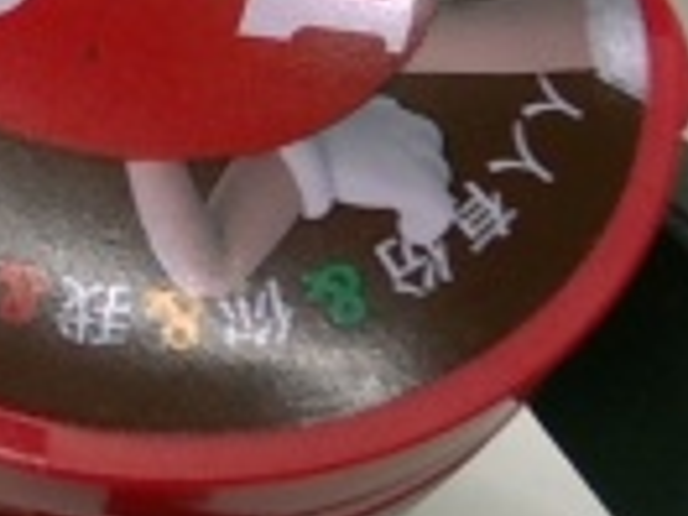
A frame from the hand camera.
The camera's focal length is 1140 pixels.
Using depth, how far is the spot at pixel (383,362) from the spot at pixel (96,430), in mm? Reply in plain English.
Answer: A straight line from the spot at pixel (383,362) to the spot at pixel (96,430) would be 16 mm long.
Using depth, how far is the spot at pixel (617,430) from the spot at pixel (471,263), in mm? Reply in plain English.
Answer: A straight line from the spot at pixel (617,430) to the spot at pixel (471,263) would be 28 mm long.
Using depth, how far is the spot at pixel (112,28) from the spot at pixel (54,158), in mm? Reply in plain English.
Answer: A straight line from the spot at pixel (112,28) to the spot at pixel (54,158) would be 10 mm long.
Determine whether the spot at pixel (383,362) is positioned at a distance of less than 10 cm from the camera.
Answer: yes
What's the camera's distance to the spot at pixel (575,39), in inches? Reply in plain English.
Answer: Looking through the camera, the spot at pixel (575,39) is about 3 in away.
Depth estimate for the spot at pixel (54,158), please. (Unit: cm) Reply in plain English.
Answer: The depth of the spot at pixel (54,158) is 7 cm.
